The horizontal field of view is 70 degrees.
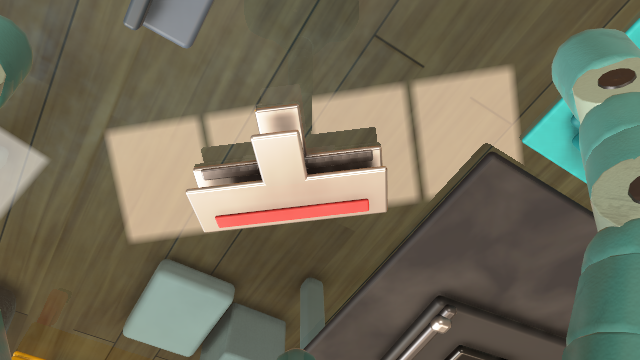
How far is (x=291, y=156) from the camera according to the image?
0.626ft

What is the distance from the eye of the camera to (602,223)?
2.78 inches

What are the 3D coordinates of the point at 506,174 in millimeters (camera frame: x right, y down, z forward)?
(89, -3, 219)

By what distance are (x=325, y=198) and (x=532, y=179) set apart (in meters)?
0.101

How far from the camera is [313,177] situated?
20.1 cm

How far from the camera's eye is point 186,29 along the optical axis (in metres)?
0.178

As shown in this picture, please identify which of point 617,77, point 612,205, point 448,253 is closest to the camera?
point 612,205

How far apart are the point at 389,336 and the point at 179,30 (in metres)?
0.210

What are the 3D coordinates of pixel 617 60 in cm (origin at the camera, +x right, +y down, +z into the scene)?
(6.3, -2.5, 9.7)

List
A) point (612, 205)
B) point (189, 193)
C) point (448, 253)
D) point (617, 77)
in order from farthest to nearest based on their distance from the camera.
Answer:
point (448, 253) > point (189, 193) > point (617, 77) > point (612, 205)

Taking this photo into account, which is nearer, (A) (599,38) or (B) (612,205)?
(B) (612,205)

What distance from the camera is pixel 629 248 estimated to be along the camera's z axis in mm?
63

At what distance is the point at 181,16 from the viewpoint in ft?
0.574

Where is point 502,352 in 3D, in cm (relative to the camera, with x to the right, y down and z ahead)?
(11.2, 10.6, 28.2)

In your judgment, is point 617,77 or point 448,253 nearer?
point 617,77

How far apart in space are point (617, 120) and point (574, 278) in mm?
209

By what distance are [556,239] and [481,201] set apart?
0.171ft

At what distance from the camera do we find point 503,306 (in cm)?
27.1

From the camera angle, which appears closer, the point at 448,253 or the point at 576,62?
the point at 576,62

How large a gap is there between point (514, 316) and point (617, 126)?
223 mm

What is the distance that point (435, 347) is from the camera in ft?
0.910

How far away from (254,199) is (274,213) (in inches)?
0.47

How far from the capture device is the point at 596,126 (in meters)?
0.087
